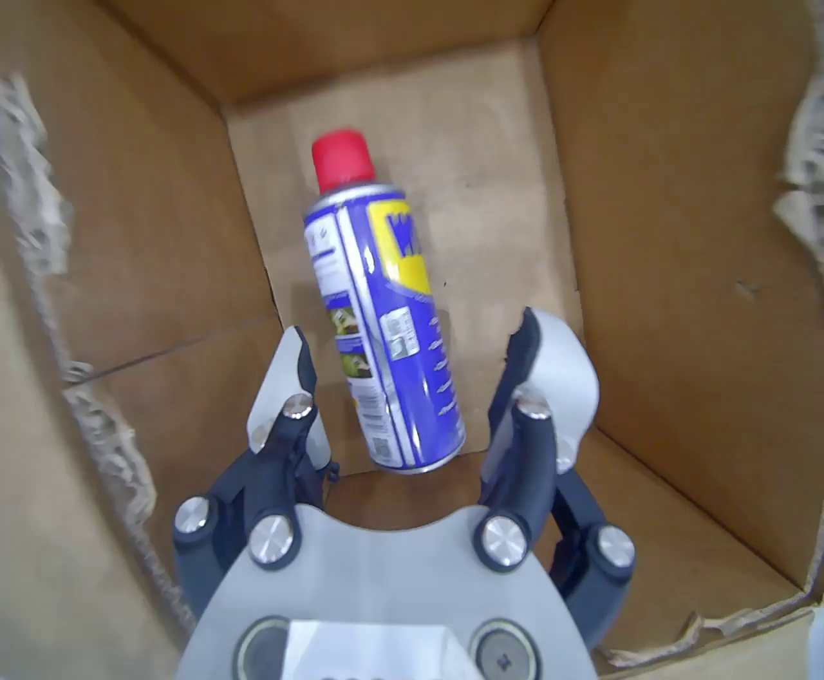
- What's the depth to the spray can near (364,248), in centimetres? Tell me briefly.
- The spray can near (364,248) appears at a camera distance of 15.0 cm.
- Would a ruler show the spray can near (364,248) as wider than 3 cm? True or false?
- True
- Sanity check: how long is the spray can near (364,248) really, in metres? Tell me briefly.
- Judging from the image, the spray can near (364,248) is about 0.185 m long.
